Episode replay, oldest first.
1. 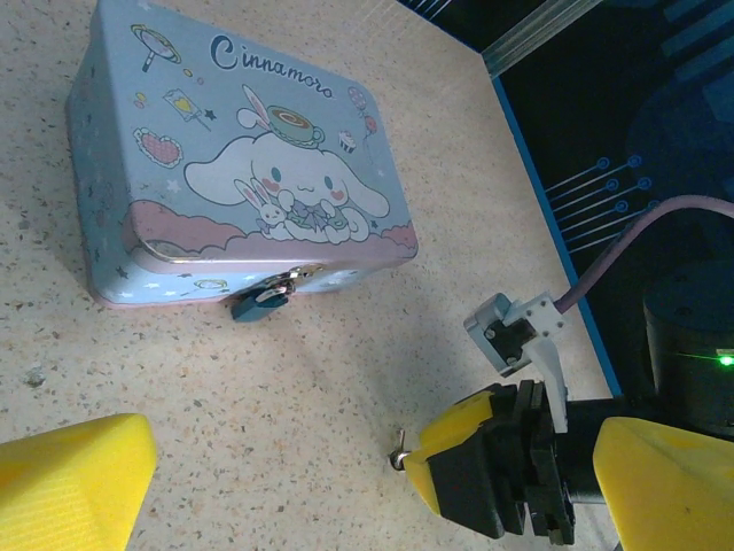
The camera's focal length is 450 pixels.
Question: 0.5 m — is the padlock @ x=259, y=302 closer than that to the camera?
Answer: yes

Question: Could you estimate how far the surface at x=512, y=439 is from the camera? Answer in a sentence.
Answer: Its depth is about 0.240 m.

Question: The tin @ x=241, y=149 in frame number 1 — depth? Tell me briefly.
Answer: About 0.211 m from the camera.

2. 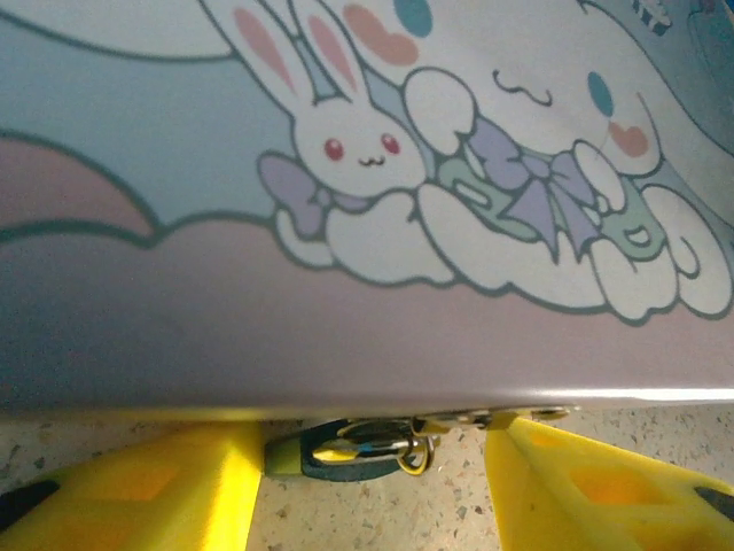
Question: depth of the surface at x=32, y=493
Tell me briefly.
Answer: Approximately 0.061 m.

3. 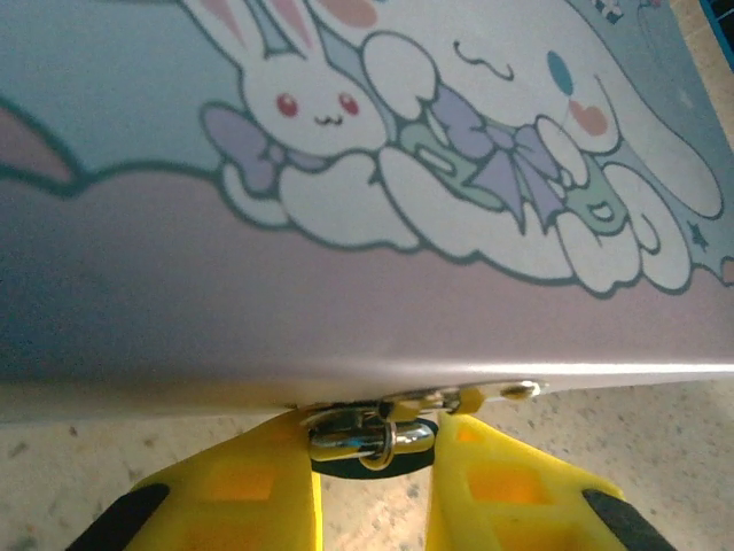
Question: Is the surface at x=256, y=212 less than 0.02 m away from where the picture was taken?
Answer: no

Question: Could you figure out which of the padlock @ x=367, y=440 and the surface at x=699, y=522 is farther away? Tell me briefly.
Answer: The surface at x=699, y=522, I'd say.

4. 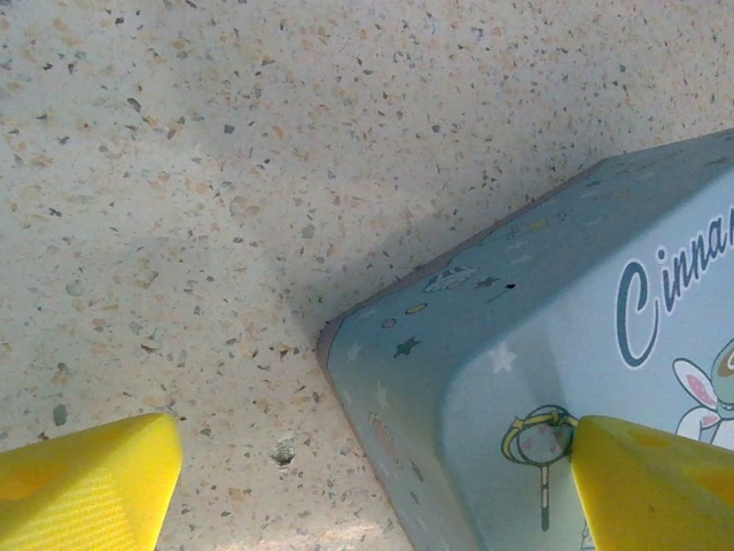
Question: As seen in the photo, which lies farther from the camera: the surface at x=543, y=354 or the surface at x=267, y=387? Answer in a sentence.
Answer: The surface at x=267, y=387, it's more distant.

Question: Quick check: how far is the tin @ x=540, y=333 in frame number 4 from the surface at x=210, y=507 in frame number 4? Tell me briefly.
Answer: Looks like 0.110 m.

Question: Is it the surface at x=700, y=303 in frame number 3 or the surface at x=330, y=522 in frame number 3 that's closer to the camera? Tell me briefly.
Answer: the surface at x=700, y=303 in frame number 3

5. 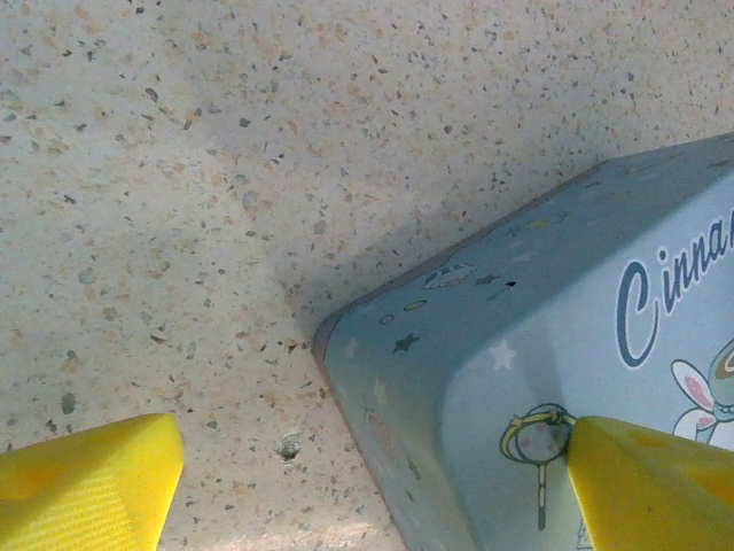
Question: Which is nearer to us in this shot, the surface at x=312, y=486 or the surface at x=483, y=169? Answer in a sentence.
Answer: Pretty sure it's the surface at x=312, y=486.

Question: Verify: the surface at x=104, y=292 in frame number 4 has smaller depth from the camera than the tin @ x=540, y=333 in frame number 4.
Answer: no

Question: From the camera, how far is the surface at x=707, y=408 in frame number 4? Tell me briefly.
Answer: Roughly 0.111 m from the viewpoint.

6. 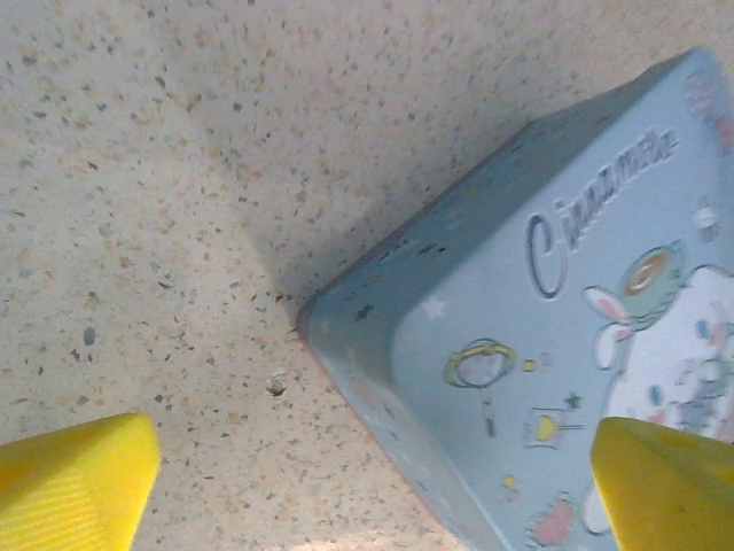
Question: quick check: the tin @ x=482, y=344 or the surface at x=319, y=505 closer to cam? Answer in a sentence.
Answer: The tin @ x=482, y=344 is in front.

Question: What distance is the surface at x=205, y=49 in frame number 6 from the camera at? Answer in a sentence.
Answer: That's 0.155 m.

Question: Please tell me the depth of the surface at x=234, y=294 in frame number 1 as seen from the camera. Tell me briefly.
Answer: Maybe 0.250 m.

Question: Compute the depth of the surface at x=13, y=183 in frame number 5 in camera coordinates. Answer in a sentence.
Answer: I'd estimate 0.110 m.

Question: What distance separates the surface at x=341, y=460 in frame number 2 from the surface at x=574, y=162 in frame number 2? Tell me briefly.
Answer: ~0.071 m

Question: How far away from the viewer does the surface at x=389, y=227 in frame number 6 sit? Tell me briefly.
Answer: About 0.187 m from the camera.

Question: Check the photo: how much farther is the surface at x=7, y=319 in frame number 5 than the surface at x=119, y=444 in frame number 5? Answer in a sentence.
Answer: The surface at x=7, y=319 in frame number 5 is farther by 0.036 m.

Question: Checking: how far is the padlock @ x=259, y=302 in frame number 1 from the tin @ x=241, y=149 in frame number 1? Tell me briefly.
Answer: Somewhere around 0.083 m.

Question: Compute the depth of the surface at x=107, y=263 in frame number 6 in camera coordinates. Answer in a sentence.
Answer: It's roughly 0.141 m from the lens.

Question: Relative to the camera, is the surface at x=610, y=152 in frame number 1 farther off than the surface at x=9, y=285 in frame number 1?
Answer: yes

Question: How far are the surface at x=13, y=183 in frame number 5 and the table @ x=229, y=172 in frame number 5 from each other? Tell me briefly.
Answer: Roughly 0.053 m.

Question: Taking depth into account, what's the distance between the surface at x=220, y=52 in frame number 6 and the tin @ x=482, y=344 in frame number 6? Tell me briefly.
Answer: About 0.134 m.

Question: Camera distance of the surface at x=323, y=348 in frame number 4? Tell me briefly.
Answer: Depth: 0.140 m.

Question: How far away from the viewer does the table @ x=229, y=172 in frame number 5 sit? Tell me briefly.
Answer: About 0.133 m.

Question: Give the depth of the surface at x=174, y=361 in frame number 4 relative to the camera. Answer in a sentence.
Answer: The surface at x=174, y=361 in frame number 4 sits about 0.129 m away.

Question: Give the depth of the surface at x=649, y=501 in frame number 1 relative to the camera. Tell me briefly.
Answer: Close to 0.076 m.

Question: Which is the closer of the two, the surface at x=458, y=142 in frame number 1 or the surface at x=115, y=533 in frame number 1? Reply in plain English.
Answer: The surface at x=115, y=533 in frame number 1, by the look of it.

